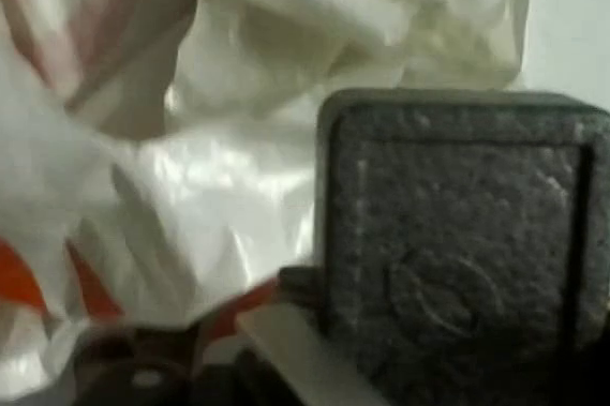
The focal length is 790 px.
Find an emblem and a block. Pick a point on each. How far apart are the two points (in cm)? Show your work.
Emblem: pixel (445, 292), depth ≈ 12.4 cm
Block: pixel (472, 205), depth ≈ 12.2 cm
Gap across the image ≈ 1.4 cm
Depth gap = 12.4 - 12.2 = 0.2 cm
Distance = sqrt(gap across the image^2 + depth gap^2) = sqrt(1.4^2 + 0.2^2) = 1.4 cm
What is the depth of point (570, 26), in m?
0.303
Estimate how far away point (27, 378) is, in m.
0.378
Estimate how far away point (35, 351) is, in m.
0.363
